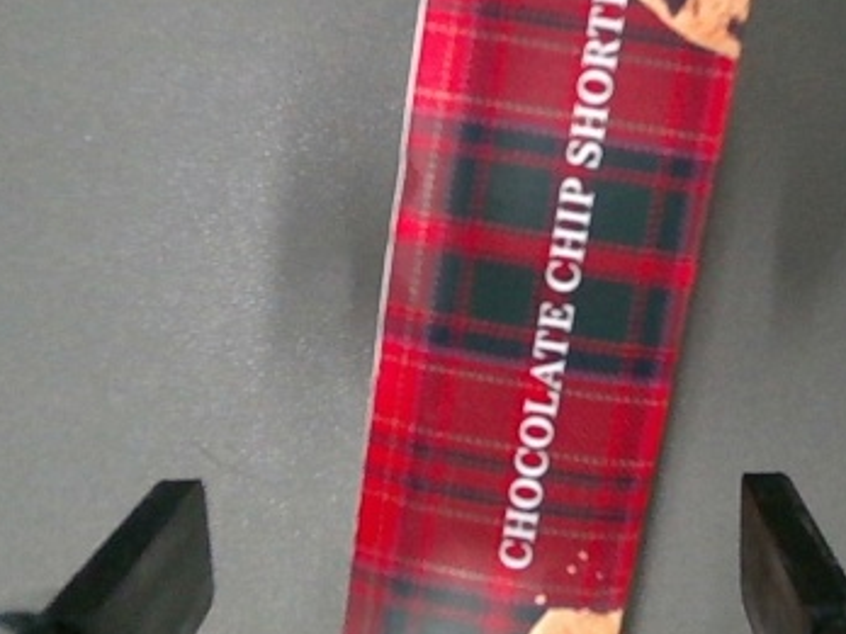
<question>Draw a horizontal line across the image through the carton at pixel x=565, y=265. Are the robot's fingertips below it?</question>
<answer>Yes.</answer>
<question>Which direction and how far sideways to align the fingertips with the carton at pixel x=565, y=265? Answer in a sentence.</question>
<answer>I need to move sideways to line up with the carton at pixel x=565, y=265, and the move is 1.5 centimeters to the right.</answer>
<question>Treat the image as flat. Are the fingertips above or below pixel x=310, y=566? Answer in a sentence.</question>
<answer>The fingertips appear above pixel x=310, y=566 in the image.</answer>
